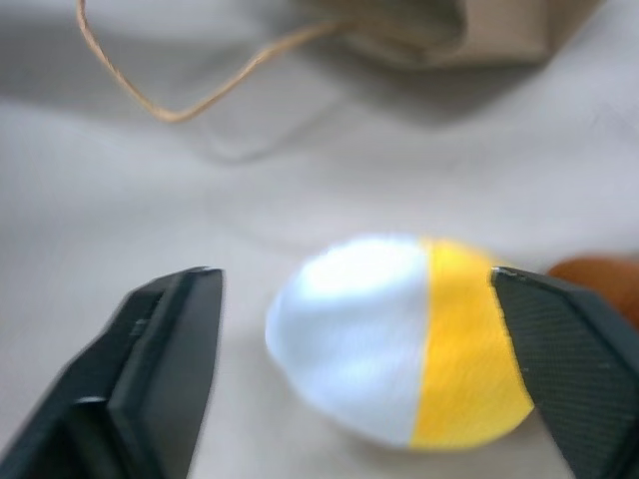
direct distance the spot at pixel column 387, row 286–the egg at column 399, row 339: 0.7 inches
the spot at pixel column 509, row 84 depth value: 8.5 inches
the egg at column 399, row 339 camera depth: 5.2 inches
more remote of the spot at pixel column 336, row 159 and the spot at pixel column 387, row 286: the spot at pixel column 336, row 159
depth to the spot at pixel column 412, row 330: 5.2 inches
the spot at pixel column 344, row 129 depth estimate: 8.1 inches
the spot at pixel column 361, row 334 observed depth: 5.3 inches
